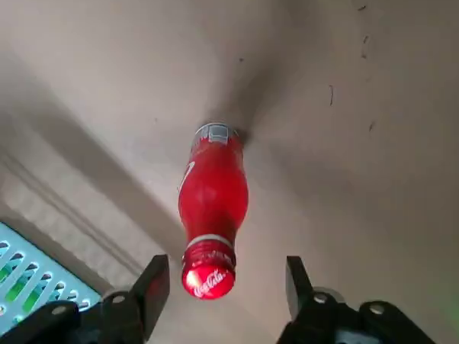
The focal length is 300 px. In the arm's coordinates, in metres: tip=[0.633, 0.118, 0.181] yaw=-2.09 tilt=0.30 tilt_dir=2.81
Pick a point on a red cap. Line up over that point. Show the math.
Red cap: pixel (208, 280)
Going straight down, the gripper lands at: (229, 265)
Gap right in the picture ≈ -0.011 m
Gap up in the picture ≈ -0.001 m
Picture right, in the arm's axes = (cos(yaw), sin(yaw)) = (cos(-2.09), sin(-2.09)) = (-0.496, -0.868)
Picture up, in the arm's axes = (-sin(yaw), cos(yaw)) = (0.868, -0.496)
Move = gap right × picture right + gap up × picture up = -0.011 × (-0.496, -0.868) + (-0.001) × (0.868, -0.496) = (0.005, 0.010) m
New position = tip + move = (0.633, 0.118) + (0.005, 0.010) = (0.638, 0.128) m
Length of the move = √(0.005² + 0.010²) = 0.011 m
Lined up already (within 0.02 m)? 0.011 < 0.02, so yes
